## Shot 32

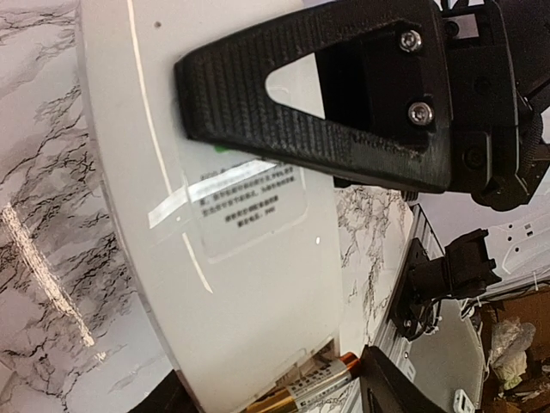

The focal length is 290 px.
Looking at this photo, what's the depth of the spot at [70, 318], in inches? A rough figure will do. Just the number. 6
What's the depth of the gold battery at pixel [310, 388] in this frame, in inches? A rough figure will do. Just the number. 3
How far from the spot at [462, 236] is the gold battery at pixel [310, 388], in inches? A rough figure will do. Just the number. 15
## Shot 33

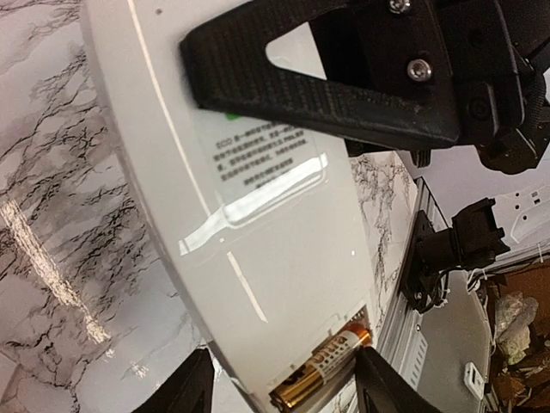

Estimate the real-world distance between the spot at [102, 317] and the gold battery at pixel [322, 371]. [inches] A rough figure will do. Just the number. 5
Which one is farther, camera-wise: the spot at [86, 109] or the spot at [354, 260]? spot at [86, 109]
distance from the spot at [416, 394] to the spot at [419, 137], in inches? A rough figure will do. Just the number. 3
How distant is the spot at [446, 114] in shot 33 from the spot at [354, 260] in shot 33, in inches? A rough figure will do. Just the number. 2
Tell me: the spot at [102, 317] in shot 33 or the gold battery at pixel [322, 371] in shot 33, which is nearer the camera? gold battery at pixel [322, 371] in shot 33
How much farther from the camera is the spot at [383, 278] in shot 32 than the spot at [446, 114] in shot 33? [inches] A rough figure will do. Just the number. 12
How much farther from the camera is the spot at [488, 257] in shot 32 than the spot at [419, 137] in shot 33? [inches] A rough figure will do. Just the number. 10
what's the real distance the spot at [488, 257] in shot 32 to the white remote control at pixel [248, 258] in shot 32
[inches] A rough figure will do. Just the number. 15
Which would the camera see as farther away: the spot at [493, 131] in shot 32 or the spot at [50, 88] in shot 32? spot at [50, 88] in shot 32
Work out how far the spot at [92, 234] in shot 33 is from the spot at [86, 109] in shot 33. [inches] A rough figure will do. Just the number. 4
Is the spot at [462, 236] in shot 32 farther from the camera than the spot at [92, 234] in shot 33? yes
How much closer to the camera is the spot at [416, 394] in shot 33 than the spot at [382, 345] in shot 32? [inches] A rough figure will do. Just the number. 11
